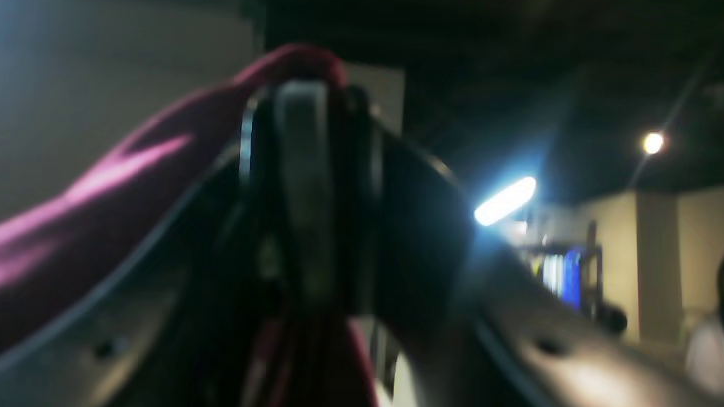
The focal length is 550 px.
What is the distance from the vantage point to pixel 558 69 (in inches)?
111.96

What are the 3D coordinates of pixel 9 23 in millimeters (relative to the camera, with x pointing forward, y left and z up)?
(2381, 1628, 829)

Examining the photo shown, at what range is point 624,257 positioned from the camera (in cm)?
386.7

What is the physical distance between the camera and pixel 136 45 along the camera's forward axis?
246.4 centimetres

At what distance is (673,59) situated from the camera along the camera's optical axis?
8.957ft

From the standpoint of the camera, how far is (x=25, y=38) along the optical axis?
2.413 meters

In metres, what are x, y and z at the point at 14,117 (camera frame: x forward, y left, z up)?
(2.335, 1.551, 0.383)

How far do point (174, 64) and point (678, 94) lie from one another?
2623 mm

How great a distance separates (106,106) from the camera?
243.1 cm

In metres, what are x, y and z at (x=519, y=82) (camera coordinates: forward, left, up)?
(2.968, -0.845, 0.657)

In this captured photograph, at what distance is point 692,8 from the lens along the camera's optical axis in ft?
7.885

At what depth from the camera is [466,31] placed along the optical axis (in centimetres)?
262.2

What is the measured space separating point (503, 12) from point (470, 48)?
0.287m

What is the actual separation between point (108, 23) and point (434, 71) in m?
1.648

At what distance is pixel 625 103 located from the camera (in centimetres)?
309.8
